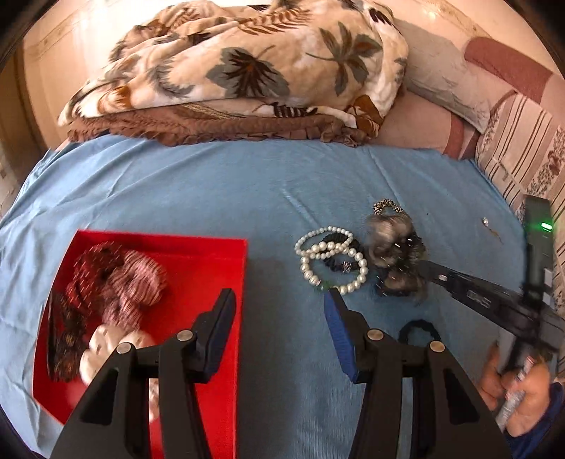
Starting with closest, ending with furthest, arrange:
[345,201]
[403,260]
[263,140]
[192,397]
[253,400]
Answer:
1. [192,397]
2. [253,400]
3. [403,260]
4. [345,201]
5. [263,140]

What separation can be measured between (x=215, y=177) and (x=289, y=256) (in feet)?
0.565

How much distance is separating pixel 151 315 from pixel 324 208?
0.804 ft

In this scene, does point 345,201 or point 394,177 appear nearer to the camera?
point 345,201

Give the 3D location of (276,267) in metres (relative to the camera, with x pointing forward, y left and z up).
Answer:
(0.230, 0.005, -0.033)

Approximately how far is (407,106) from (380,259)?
42.9 centimetres

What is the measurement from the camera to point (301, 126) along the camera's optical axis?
387 mm

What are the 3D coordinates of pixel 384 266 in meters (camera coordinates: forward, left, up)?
(0.206, -0.107, -0.030)

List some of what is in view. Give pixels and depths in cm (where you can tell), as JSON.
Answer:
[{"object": "folded floral blanket", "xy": [247, 71], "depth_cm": 28.0}, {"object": "red box", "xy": [198, 268], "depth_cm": 21.6}, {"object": "white bow", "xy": [102, 350]}]

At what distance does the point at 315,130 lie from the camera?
40.0cm

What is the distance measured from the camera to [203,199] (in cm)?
28.3

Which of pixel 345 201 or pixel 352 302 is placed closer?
pixel 352 302

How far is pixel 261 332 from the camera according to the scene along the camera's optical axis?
0.187 meters

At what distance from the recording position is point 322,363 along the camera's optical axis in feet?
0.563

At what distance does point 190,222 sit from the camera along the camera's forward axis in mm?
256

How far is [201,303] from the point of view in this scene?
19.3 centimetres

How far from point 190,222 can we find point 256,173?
12.8 cm

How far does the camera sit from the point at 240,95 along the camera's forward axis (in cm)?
30.9
